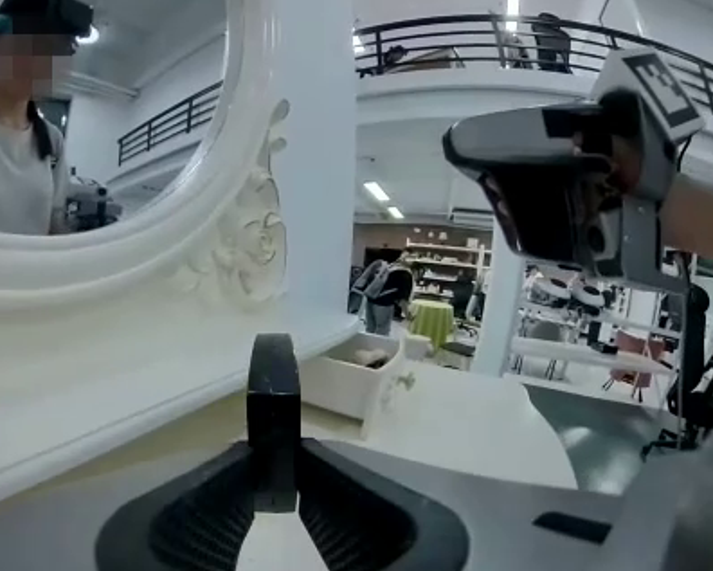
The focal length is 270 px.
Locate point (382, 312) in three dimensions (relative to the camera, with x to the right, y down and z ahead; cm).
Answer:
(29.2, 29.6, 307.9)

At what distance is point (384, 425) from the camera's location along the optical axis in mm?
297

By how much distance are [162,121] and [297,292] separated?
4.470 metres

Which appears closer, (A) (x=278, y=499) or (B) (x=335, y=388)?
(A) (x=278, y=499)

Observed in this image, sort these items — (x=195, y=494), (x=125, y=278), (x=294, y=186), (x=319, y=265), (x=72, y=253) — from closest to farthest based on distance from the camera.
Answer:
1. (x=195, y=494)
2. (x=72, y=253)
3. (x=125, y=278)
4. (x=294, y=186)
5. (x=319, y=265)

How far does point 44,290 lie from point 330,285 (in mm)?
701

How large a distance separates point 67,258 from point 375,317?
3036 mm

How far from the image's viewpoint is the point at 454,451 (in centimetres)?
26.7

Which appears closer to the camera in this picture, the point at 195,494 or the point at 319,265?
the point at 195,494

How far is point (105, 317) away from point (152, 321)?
0.049 meters

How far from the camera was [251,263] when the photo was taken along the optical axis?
0.327 meters

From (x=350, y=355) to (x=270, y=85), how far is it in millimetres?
403

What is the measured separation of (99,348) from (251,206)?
0.246m

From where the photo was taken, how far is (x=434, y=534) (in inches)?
1.86

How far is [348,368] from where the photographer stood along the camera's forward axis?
274 mm

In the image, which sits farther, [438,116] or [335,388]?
[438,116]

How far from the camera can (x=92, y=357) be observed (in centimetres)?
14.3

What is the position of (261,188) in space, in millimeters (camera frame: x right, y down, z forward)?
(-120, -133, 340)

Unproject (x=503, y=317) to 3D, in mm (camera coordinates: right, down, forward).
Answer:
(1303, 265, 2408)

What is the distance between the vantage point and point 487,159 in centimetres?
17.3

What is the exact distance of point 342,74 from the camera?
755 millimetres

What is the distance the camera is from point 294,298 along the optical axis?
1.874ft

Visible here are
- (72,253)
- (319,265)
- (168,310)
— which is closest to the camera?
(72,253)
